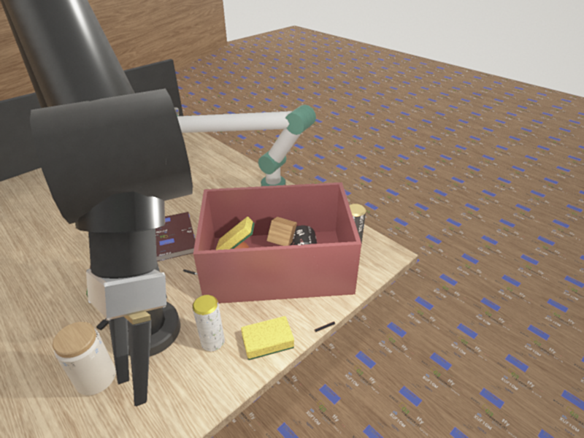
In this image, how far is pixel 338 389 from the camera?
1709mm

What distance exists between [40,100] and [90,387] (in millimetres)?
548

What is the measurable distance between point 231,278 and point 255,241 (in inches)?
9.53

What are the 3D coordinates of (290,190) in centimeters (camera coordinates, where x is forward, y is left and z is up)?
(113.4, 0.3, 7.7)

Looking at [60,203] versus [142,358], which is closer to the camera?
[60,203]

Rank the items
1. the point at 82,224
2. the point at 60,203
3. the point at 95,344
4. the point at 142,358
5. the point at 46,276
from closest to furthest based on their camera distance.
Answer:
1. the point at 60,203
2. the point at 82,224
3. the point at 142,358
4. the point at 95,344
5. the point at 46,276

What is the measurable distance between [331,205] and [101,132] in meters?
0.869

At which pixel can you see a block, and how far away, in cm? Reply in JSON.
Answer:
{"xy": [282, 231], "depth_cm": 104.7}

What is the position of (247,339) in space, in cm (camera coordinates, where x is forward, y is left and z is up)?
(90.0, 9.8, -26.3)

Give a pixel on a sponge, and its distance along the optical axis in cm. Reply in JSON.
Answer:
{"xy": [267, 338], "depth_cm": 90.1}

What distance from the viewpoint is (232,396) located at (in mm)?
831

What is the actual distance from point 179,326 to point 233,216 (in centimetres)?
35.2

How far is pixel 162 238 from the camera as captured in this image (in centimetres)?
119.4

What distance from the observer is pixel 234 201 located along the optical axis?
44.89 inches

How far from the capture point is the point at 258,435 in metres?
1.566

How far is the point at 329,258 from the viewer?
0.956 meters

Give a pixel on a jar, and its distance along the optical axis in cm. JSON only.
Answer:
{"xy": [84, 358], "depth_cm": 76.7}

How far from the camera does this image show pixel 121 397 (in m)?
0.832

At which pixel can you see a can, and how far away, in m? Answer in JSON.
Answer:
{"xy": [209, 323], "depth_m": 0.850}

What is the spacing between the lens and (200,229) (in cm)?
98.4

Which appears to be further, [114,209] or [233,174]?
[233,174]
